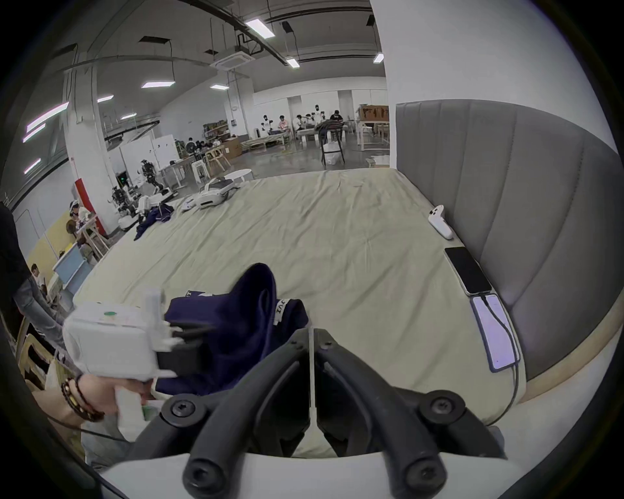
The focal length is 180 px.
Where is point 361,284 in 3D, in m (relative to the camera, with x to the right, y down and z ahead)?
(0.099, 0.068, 0.356)

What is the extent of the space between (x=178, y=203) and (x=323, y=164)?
257.1 centimetres

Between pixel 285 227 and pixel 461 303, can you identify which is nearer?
pixel 461 303

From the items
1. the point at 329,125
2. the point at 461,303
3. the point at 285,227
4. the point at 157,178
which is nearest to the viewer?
the point at 461,303

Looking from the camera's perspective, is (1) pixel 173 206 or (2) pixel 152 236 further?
(1) pixel 173 206

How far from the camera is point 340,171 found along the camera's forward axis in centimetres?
96.7

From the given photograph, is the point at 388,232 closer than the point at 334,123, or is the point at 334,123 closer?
the point at 388,232

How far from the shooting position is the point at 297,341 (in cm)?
8.9

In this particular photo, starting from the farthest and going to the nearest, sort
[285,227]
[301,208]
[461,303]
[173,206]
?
[173,206], [301,208], [285,227], [461,303]

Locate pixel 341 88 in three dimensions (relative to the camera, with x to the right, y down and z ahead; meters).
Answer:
(1.032, -5.605, 4.743)

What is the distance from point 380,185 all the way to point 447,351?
678 mm

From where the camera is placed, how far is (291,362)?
0.244 feet

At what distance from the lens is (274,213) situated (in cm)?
64.5

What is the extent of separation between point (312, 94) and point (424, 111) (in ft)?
22.227

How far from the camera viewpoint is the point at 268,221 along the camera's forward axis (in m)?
0.607

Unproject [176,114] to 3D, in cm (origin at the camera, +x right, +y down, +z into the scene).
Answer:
(-548.9, -553.3, 478.5)

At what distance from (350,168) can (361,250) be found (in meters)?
2.636

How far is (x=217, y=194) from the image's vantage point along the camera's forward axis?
31.77 inches

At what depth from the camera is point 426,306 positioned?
28.9cm

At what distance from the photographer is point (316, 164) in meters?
3.150

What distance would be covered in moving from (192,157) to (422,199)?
574.7 centimetres

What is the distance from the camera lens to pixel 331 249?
45.1 centimetres

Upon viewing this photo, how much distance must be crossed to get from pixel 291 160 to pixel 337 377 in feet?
13.961
